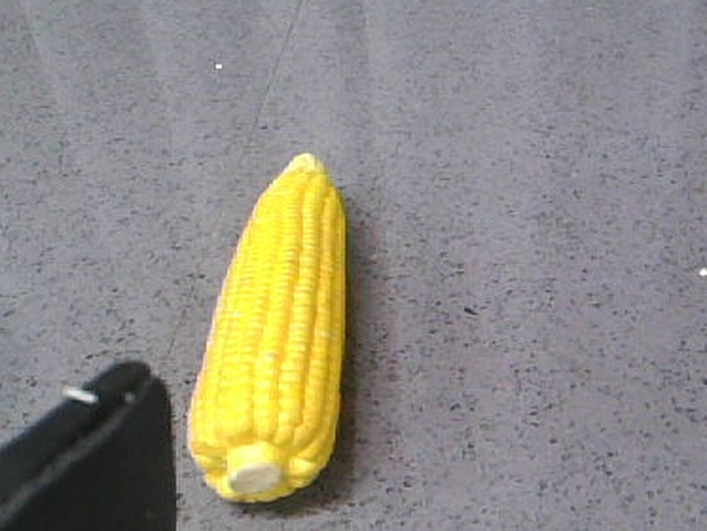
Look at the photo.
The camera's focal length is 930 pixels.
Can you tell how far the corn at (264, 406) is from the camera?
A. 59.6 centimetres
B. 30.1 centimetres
B.

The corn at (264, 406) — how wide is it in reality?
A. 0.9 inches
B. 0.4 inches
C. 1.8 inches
C.

